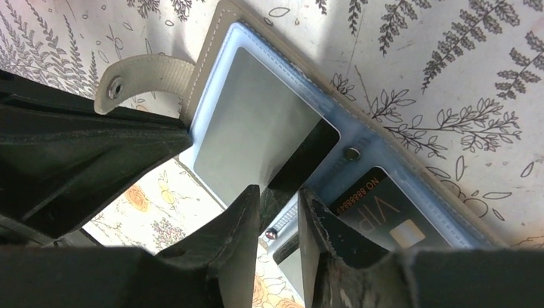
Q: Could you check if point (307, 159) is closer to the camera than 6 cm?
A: no
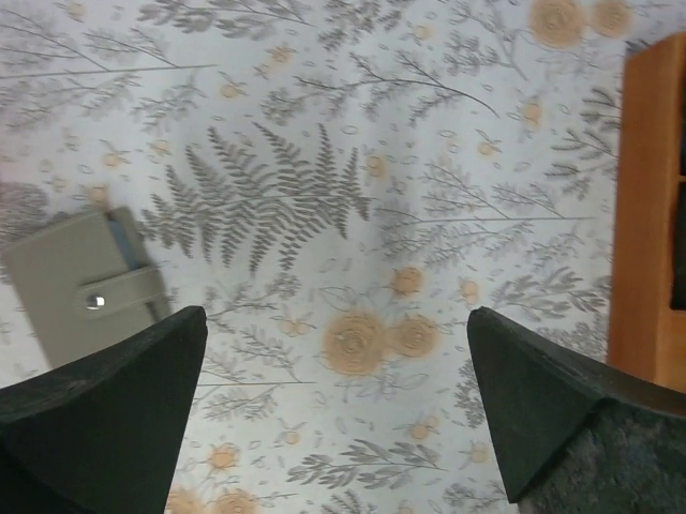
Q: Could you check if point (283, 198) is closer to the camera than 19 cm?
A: no
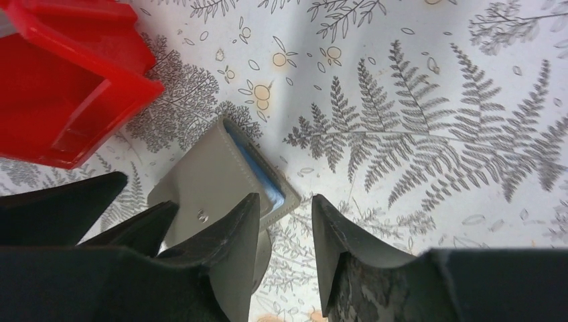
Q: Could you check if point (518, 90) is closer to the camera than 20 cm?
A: yes
